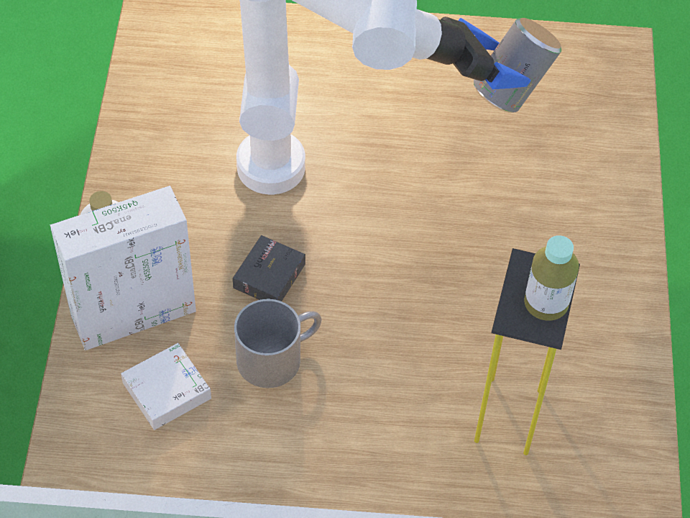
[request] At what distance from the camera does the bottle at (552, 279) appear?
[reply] Around 1.70 metres.
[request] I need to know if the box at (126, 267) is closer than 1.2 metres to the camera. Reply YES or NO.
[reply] NO.
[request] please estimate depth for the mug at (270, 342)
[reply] Around 2.07 metres.
